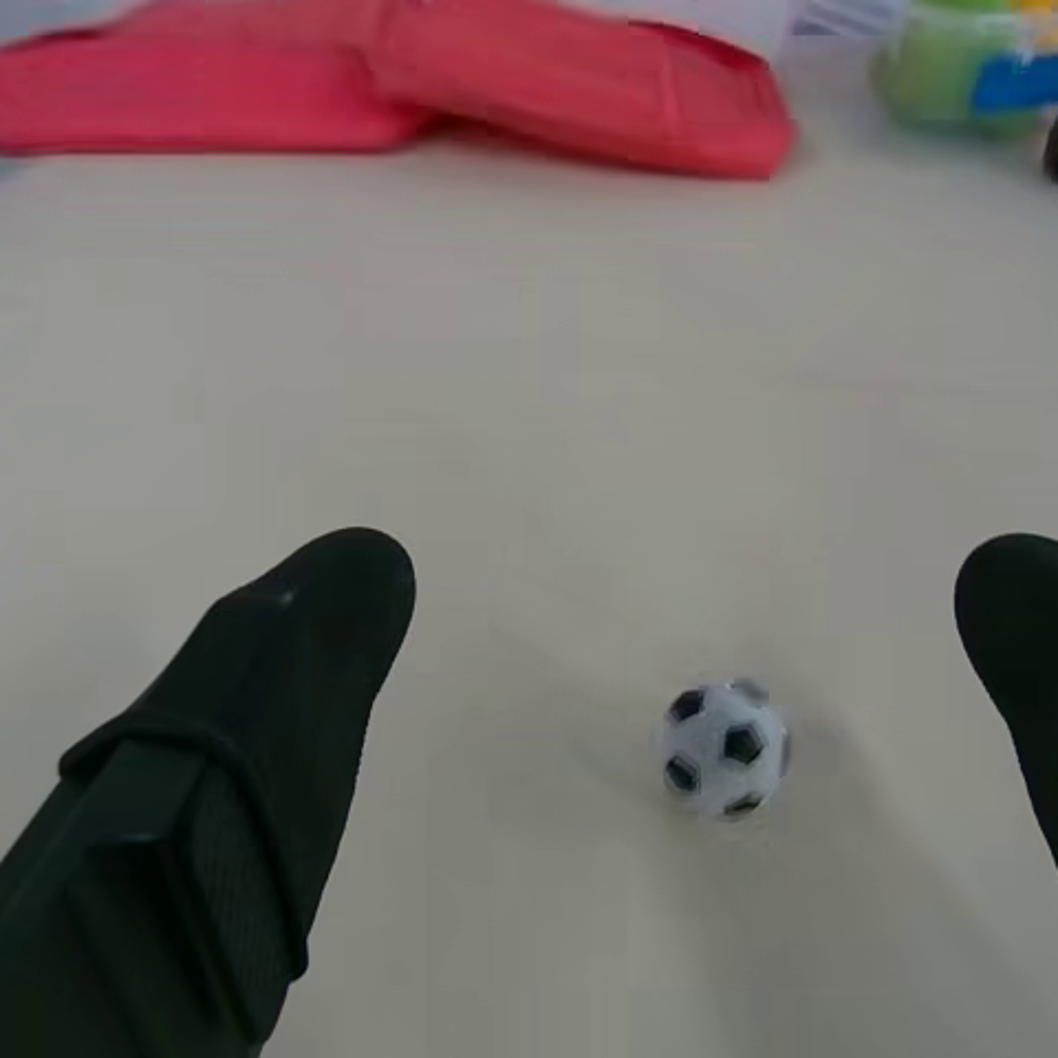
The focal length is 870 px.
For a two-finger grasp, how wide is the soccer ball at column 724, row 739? Roughly 2.2cm
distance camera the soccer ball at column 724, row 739 Roughly 14.6cm
